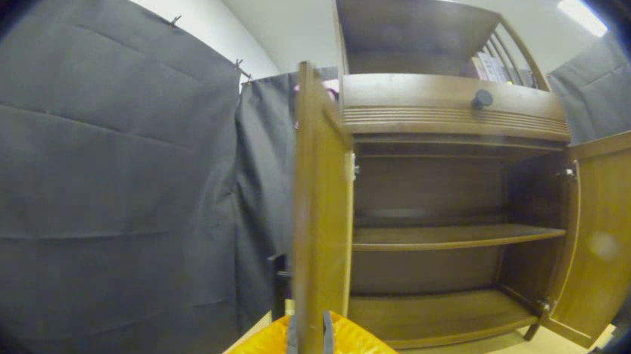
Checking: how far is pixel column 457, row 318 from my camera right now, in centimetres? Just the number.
53.3
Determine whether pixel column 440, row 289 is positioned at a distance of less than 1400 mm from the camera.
yes
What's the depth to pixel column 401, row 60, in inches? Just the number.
34.7
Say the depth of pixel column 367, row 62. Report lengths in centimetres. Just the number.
90.8
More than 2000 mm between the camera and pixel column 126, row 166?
no
